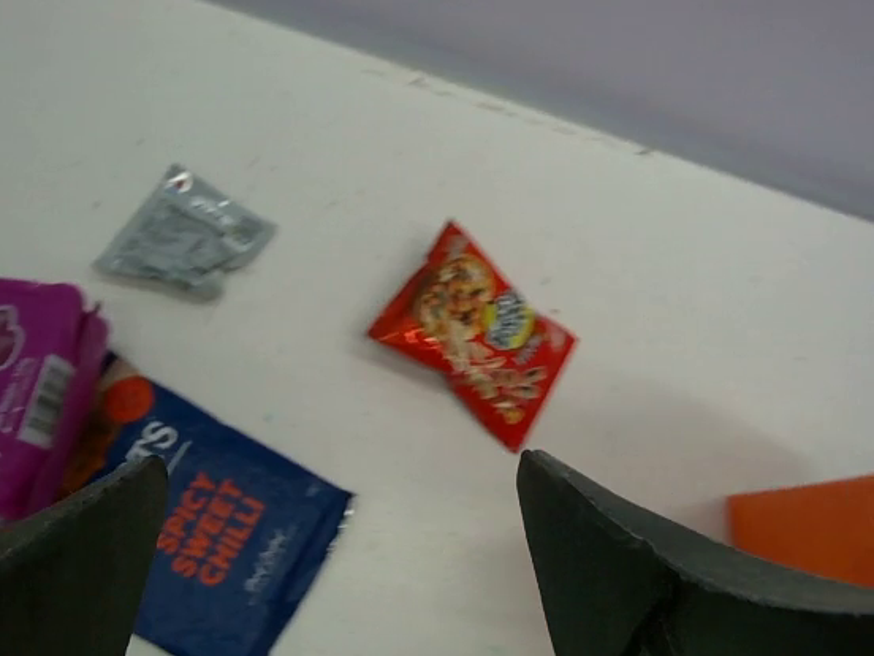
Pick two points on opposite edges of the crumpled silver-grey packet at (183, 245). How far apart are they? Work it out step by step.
True size ≈ 8.0 cm
Edges: (138, 210), (222, 276)
Size in the image = √((222 - 138)² + (276 - 210)²) = 107 px
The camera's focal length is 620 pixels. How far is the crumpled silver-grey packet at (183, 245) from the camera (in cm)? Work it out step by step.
Depth = focal length × true size / size in the image = 620 × 8.0 / 107 = 46.4 cm
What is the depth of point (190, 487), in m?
0.380
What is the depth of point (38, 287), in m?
0.341
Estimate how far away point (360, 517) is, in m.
0.413
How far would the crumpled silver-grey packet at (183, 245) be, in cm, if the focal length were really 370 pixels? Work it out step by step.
Depth = focal length × true size / size in the image = 370 × 8.0 / 107 = 27.7 cm
